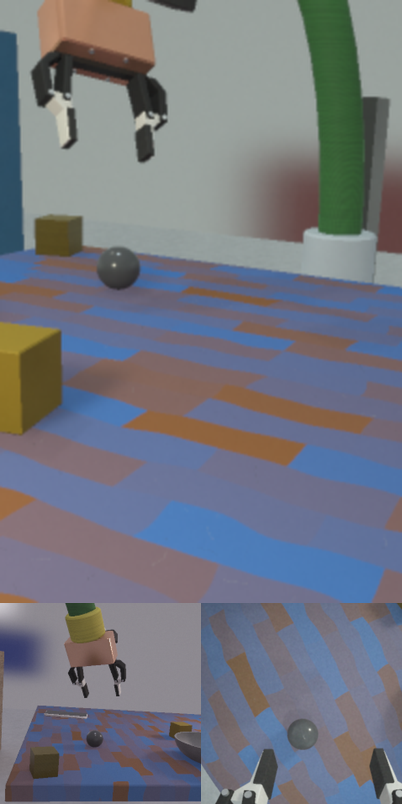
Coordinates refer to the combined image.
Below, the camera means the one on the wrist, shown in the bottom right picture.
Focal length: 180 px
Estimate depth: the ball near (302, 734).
20.2 centimeters.
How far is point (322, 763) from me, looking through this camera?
24.2 centimeters.
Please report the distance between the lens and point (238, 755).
23.7 centimeters.
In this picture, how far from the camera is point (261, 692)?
23.9 centimeters.
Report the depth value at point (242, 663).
23.8 centimeters.
